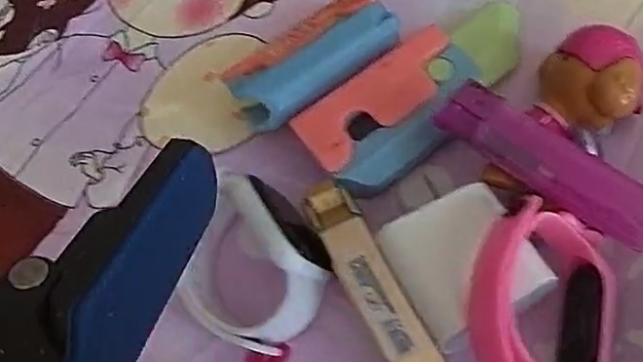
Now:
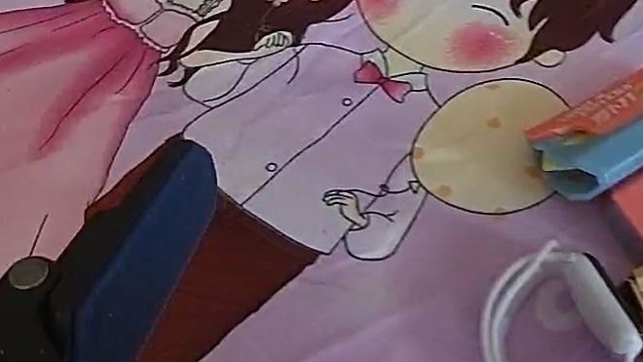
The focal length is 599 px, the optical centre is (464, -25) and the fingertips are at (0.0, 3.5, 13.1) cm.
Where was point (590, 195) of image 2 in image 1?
[271, 125]
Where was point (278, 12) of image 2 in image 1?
[47, 14]
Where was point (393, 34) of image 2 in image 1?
[132, 14]
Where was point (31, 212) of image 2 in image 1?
out of view
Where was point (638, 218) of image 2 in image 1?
[312, 141]
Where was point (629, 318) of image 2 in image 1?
[284, 233]
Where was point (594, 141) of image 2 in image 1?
[262, 72]
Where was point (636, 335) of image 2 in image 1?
[291, 249]
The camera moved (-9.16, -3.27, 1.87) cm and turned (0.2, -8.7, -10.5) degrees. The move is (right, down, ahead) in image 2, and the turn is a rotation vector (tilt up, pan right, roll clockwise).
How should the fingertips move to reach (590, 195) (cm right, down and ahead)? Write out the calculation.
Same point in image 1: (271, 125)
Lens distortion: too large to triangulate
Depth by eye ≈ 19.6 cm
Right of the camera ≈ 4.4 cm
Down from the camera ≈ 7.7 cm
Offset = (right, down, depth) - fingertips = (4.4, 7.7, 19.6) - (0.0, 3.5, 13.1) = (4.4, 4.2, 6.5) cm
Between the fingers? no
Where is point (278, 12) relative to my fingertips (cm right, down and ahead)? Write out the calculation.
Same point in image 1: (47, 14)
Lens distortion: too large to triangulate
Depth by eye ≈ 27.4 cm
Right of the camera ≈ -8.8 cm
Down from the camera ≈ 1.7 cm
Offset = (right, down, depth) - fingertips = (-8.8, 1.7, 27.4) - (0.0, 3.5, 13.1) = (-8.8, -1.8, 14.3) cm
Between the fingers? no
